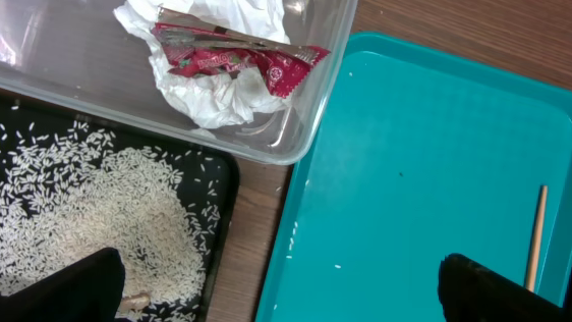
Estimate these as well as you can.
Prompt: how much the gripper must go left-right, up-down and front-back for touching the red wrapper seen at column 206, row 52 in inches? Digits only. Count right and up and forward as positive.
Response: [-2.3, +1.1, +7.6]

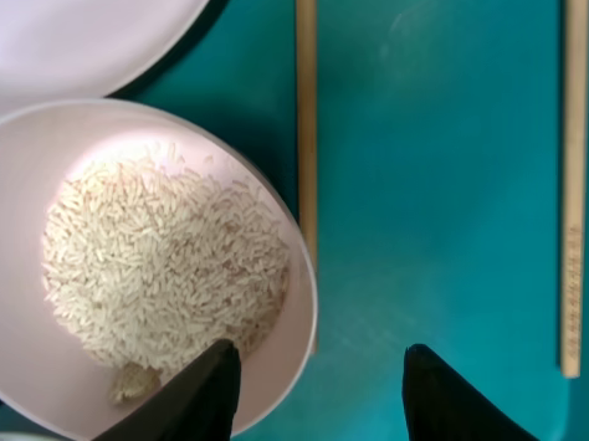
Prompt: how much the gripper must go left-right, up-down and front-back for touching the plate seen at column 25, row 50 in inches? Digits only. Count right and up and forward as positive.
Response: [-4.2, +2.5, +3.3]

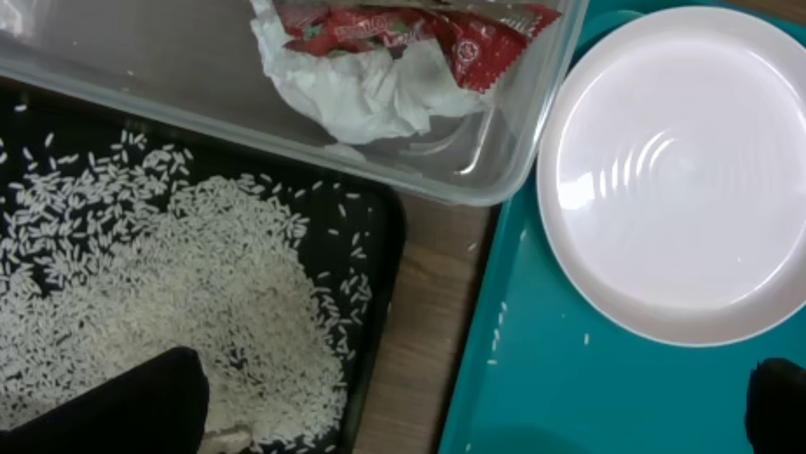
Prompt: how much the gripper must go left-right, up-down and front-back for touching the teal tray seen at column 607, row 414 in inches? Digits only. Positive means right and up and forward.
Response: [+2.9, -7.6, +6.4]

